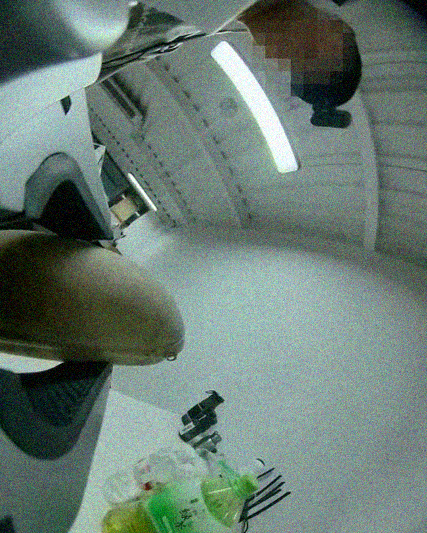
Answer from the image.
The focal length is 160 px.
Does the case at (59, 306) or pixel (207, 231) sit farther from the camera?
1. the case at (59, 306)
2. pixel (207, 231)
2
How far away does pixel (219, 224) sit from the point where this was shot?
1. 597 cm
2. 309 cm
2
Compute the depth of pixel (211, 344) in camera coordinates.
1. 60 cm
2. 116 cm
2
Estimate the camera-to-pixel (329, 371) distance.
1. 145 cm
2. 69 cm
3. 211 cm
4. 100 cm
2
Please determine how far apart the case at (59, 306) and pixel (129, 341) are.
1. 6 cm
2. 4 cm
2
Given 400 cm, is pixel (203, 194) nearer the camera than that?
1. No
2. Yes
2
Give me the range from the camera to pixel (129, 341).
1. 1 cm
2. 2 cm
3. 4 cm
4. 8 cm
4
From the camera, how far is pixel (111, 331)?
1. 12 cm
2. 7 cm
2
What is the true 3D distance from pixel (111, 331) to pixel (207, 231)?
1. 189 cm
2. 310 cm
2
